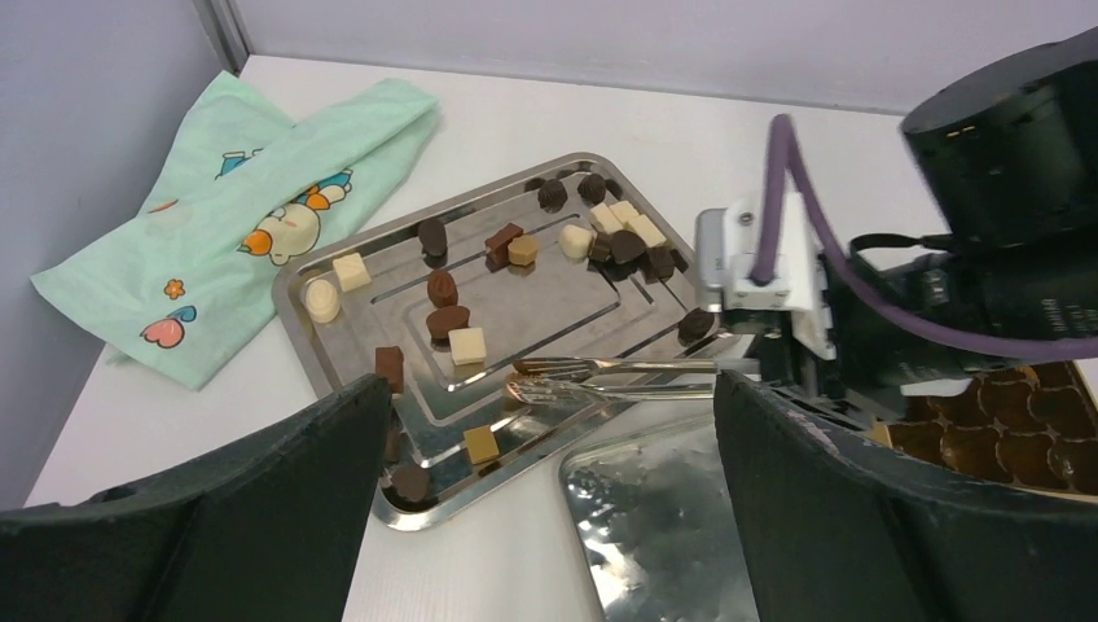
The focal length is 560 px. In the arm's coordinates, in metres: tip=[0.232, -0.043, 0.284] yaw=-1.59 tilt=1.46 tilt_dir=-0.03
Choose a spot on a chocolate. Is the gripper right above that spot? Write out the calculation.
Chocolate: pixel (468, 345)
Going straight down, the gripper lands at: (517, 560)
Offset right in the image: about -0.044 m
Offset up in the image: about 0.156 m
Image right, in the arm's axes = (cos(yaw), sin(yaw)) = (cos(-1.59), sin(-1.59)) = (-0.019, -1.000)
Image up, in the arm's axes = (-sin(yaw), cos(yaw)) = (1.000, -0.019)
Move = offset right * image right + offset up * image up = -0.044 * (-0.019, -1.000) + 0.156 * (1.000, -0.019) = (0.157, 0.041) m
Target = tip + move = (0.232, -0.043) + (0.157, 0.041) = (0.389, -0.002) m
Distance to move = sqrt(0.157^2 + 0.041^2) = 0.162 m
Lined up (within 0.02 m)? 0.162 >= 0.02, so no
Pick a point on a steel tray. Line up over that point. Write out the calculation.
Steel tray: pixel (544, 311)
Going straight down, the gripper lands at: (517, 560)
Offset right in the image: about 0.017 m
Offset up in the image: about 0.201 m
Image right, in the arm's axes = (cos(yaw), sin(yaw)) = (cos(-1.59), sin(-1.59)) = (-0.019, -1.000)
Image up, in the arm's axes = (-sin(yaw), cos(yaw)) = (1.000, -0.019)
Move = offset right * image right + offset up * image up = 0.017 * (-0.019, -1.000) + 0.201 * (1.000, -0.019) = (0.201, -0.021) m
Target = tip + move = (0.232, -0.043) + (0.201, -0.021) = (0.433, -0.064) m
Distance to move = sqrt(0.201^2 + (-0.021)^2) = 0.202 m
Lined up before the move (within 0.02 m)? 0.202 >= 0.02, so no
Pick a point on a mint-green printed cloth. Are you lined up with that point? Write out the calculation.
Mint-green printed cloth: pixel (259, 195)
Going straight down, the gripper lands at: (517, 560)
Offset right in the image: about -0.231 m
Offset up in the image: about 0.281 m
Image right, in the arm's axes = (cos(yaw), sin(yaw)) = (cos(-1.59), sin(-1.59)) = (-0.019, -1.000)
Image up, in the arm's axes = (-sin(yaw), cos(yaw)) = (1.000, -0.019)
Move = offset right * image right + offset up * image up = -0.231 * (-0.019, -1.000) + 0.281 * (1.000, -0.019) = (0.285, 0.226) m
Target = tip + move = (0.232, -0.043) + (0.285, 0.226) = (0.517, 0.183) m
Distance to move = sqrt(0.285^2 + 0.226^2) = 0.364 m
Lined up (within 0.02 m)? 0.364 >= 0.02, so no
